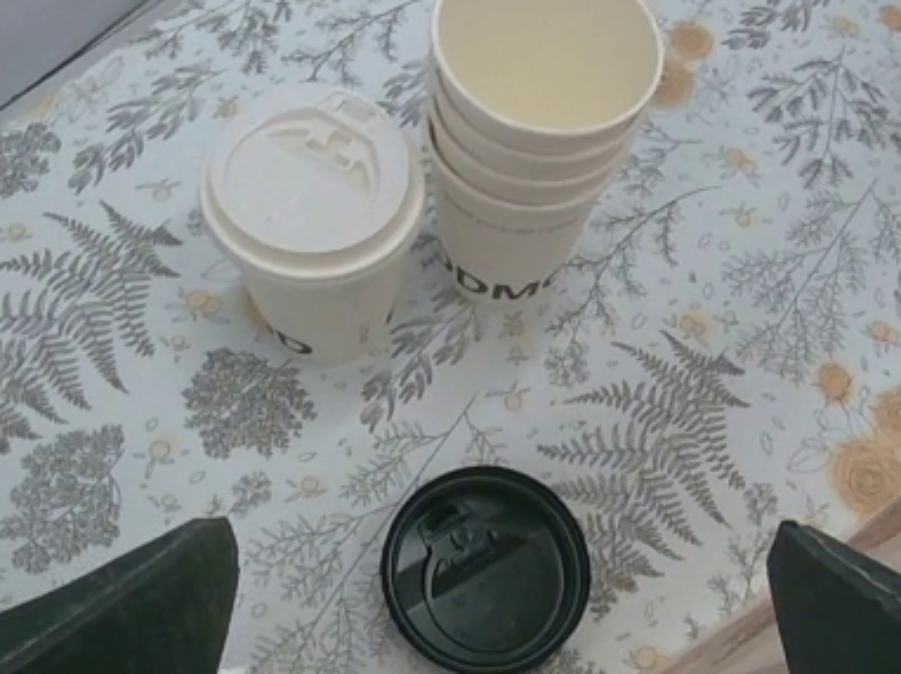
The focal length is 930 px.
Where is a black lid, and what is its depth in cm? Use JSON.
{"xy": [482, 569], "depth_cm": 41.4}
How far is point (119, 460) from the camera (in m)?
0.430
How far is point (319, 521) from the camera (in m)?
0.432
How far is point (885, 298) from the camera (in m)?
0.516
